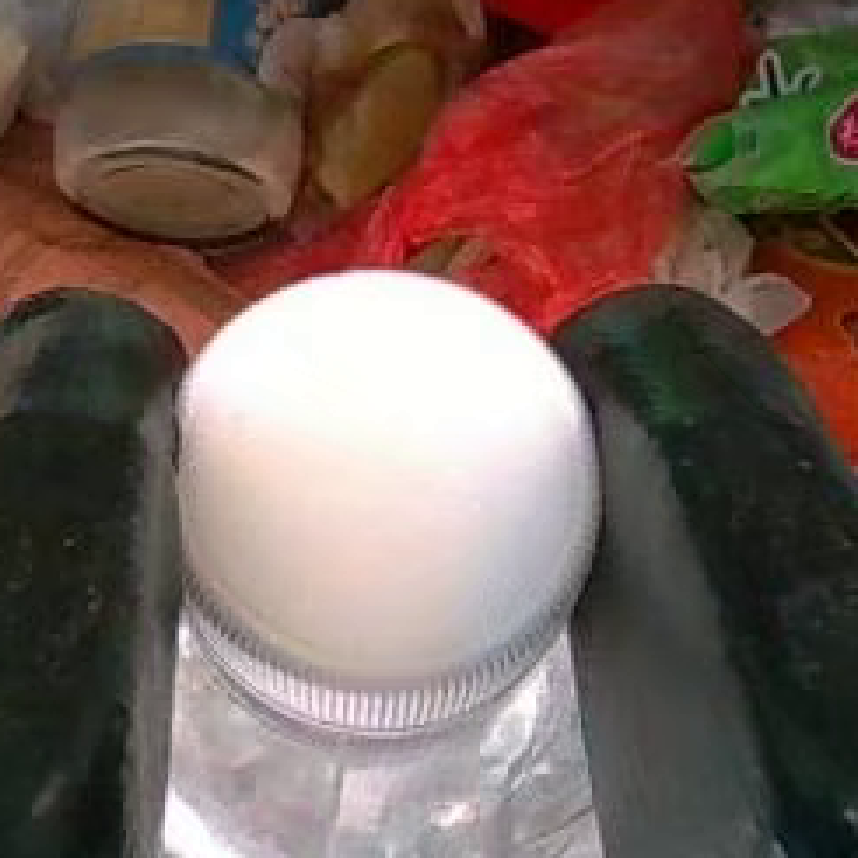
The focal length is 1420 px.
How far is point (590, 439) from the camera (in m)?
0.091
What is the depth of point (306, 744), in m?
0.094
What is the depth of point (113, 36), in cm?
44.3
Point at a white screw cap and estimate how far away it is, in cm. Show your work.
Position in the image: (386, 481)
Endpoints: (388, 271), (388, 688)
Apparent size = 688 - 271 = 417 px
True size ≈ 2.7 cm
Depth = focal length × true size / apparent size = 1420 × 2.7 / 417 = 9.2 cm
